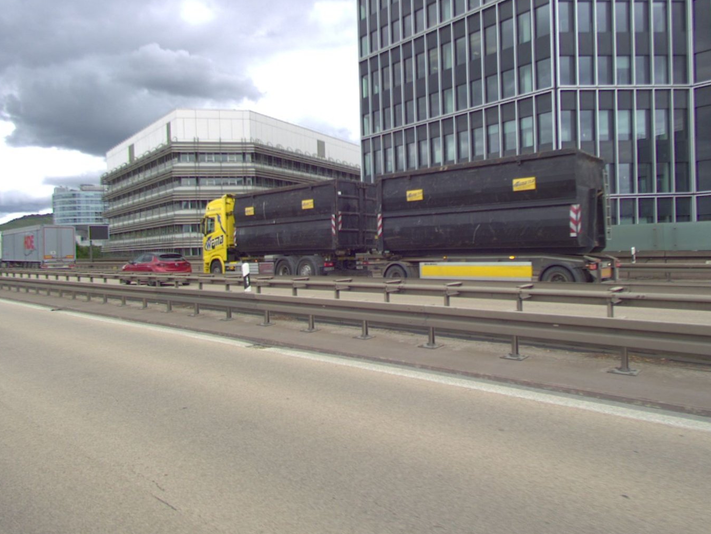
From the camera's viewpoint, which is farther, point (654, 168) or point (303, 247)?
point (303, 247)

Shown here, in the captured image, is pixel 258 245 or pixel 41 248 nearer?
pixel 258 245

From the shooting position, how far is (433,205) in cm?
1596

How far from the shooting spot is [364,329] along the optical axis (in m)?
9.59

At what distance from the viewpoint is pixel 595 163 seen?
12.7 meters

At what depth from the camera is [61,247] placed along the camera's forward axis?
42038mm

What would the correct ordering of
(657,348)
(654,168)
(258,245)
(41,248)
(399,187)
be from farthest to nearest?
(41,248) → (258,245) → (399,187) → (654,168) → (657,348)

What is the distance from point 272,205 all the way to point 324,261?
3384mm

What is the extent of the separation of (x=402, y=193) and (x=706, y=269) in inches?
410

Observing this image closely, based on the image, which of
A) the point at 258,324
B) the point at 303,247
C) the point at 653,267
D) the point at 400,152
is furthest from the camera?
the point at 400,152

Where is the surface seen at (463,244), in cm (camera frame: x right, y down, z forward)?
(319, -63, 1537)

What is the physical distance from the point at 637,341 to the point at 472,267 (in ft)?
31.3

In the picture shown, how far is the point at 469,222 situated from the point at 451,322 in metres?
8.52

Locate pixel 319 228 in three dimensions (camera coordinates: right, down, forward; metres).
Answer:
(-1.30, -1.37, 19.24)

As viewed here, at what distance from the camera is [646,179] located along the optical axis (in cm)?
1276

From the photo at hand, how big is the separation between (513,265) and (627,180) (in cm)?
350

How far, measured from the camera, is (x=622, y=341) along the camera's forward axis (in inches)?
220

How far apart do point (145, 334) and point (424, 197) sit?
9017mm

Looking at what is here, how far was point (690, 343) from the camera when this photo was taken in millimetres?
5219

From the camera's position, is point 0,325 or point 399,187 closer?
point 0,325

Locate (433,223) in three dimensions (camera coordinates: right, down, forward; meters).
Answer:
(2.37, -1.29, 15.86)

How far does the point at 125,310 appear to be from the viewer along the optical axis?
14.5m

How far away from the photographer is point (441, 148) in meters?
49.6
